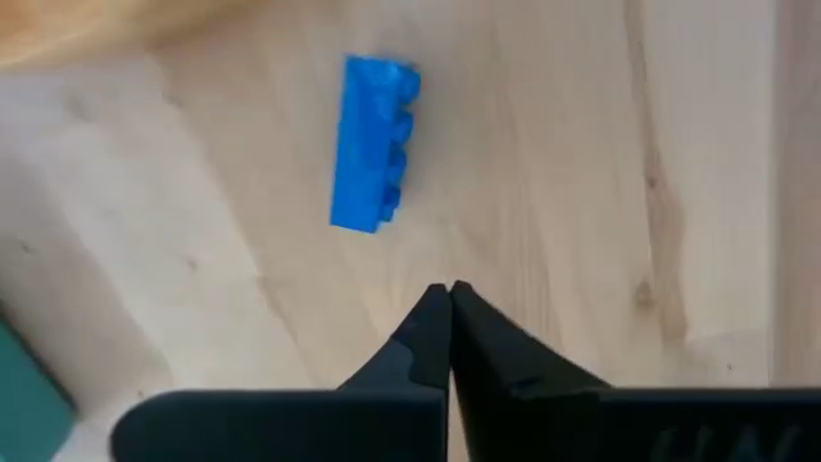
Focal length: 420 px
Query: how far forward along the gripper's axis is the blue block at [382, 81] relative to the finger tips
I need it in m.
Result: Approx. 0.075 meters.
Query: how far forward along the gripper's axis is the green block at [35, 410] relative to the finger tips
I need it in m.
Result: Approx. 0.104 meters.
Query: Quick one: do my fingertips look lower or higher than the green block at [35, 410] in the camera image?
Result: The fingertips are higher in the camera image.
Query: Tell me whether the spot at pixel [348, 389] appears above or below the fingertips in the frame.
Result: The spot at pixel [348, 389] appears below the fingertips in the frame.
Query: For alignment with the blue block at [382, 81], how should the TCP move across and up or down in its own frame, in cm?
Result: Move 2.2 centimeters left and 5.6 centimeters up.
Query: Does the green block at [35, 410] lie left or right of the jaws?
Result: Easy: left.
